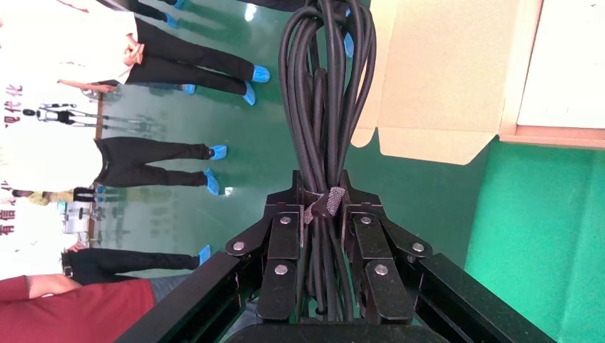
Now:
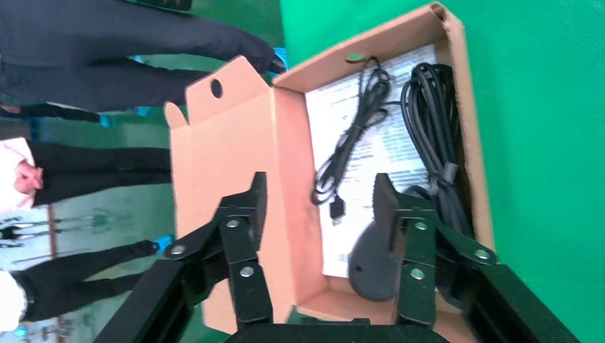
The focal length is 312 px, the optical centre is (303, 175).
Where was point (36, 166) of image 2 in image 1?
[139, 42]
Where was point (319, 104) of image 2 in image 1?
out of view
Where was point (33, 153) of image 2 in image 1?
[138, 30]
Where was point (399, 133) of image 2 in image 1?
out of view
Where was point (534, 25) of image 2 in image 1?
out of view
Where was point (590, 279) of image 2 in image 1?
out of view
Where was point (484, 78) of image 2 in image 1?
out of view
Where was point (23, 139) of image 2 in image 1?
[132, 14]
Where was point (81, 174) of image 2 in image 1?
[172, 61]
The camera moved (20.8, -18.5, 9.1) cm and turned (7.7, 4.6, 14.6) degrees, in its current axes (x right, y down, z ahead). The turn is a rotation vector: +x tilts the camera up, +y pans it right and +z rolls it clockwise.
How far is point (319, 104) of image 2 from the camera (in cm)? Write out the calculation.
Same point in image 1: out of view, so can't triangulate
Estimated depth: about 34.4 cm
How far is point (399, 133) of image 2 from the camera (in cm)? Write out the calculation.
Same point in image 1: out of view, so can't triangulate
Estimated depth: about 28.0 cm
